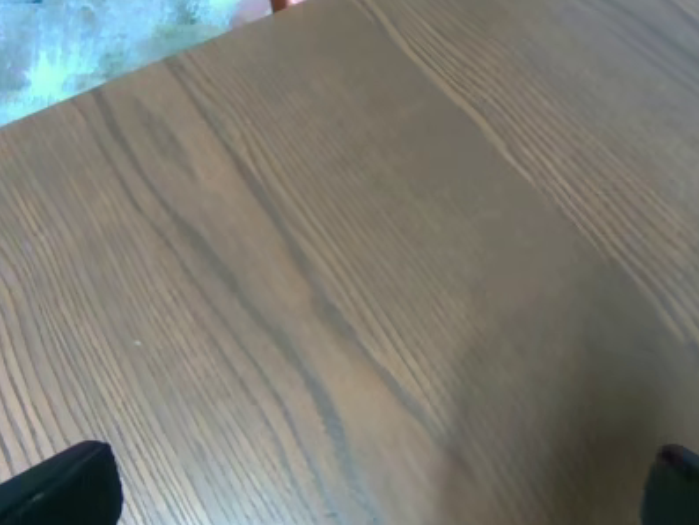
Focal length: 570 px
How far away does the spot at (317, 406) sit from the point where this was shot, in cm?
Looks like 37.8 cm.
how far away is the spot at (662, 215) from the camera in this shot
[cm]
About 44.2 cm from the camera.
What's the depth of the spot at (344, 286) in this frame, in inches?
Its depth is about 16.5 in.
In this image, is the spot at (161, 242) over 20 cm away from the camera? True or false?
true
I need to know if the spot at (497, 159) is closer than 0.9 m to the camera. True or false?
true
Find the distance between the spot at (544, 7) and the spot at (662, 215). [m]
Somewhere around 0.254 m.
